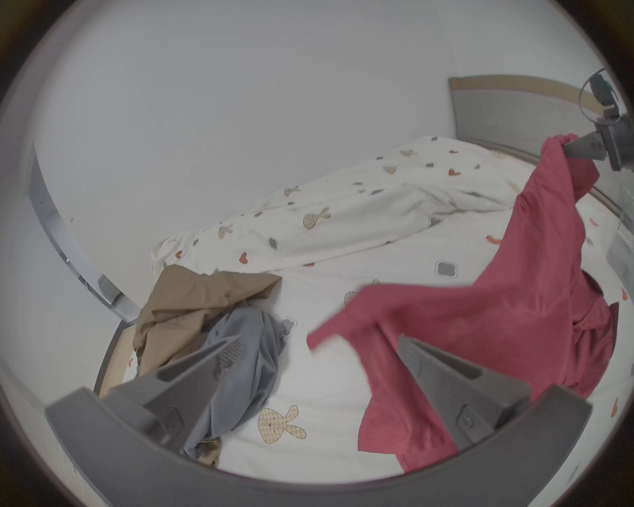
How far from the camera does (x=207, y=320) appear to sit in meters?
0.258

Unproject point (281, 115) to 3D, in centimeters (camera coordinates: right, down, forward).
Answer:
(-15.8, -62.6, 63.4)

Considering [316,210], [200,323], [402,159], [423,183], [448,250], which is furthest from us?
[402,159]

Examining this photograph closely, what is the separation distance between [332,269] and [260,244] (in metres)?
0.283

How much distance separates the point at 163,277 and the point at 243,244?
0.296 m

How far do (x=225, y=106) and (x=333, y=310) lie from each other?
92.3 cm

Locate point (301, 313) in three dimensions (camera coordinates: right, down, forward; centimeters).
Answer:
(-3.2, 12.1, 33.9)

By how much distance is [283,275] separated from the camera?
1.490ft

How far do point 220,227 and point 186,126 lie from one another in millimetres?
535

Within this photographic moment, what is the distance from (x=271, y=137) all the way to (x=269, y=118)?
0.297 ft

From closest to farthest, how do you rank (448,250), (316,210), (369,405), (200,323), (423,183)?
(369,405) → (200,323) → (448,250) → (423,183) → (316,210)

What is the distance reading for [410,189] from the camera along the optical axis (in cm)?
37.5

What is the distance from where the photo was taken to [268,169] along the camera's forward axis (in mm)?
766

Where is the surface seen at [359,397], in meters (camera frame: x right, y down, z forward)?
(0.058, 0.197, 0.189)

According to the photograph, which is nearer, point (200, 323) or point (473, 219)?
point (200, 323)

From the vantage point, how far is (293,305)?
0.363 metres

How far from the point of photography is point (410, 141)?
0.769 meters

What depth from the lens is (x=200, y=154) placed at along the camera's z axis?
65.6 centimetres

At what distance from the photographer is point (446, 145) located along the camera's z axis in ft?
1.877

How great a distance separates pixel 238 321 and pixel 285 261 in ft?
0.818

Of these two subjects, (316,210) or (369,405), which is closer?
(369,405)

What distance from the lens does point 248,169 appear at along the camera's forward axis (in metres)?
0.748

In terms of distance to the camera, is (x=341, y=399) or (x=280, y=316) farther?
(x=280, y=316)
